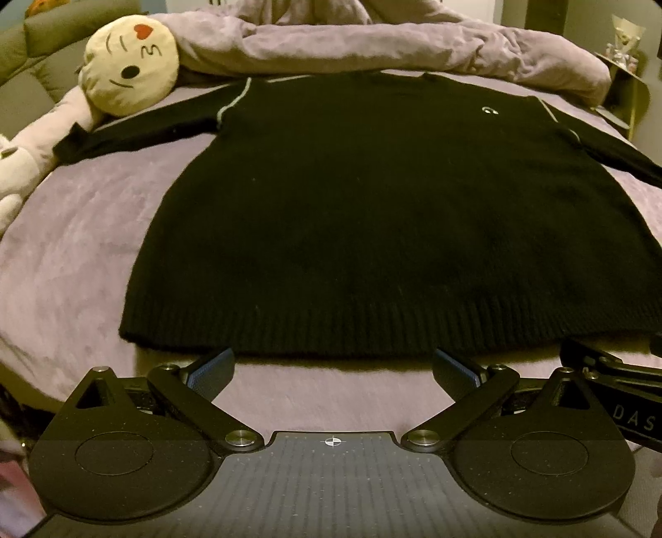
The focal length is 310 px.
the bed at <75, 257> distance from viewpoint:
0.27 meters
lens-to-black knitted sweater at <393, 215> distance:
0.25 meters
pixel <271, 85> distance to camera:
0.51 meters
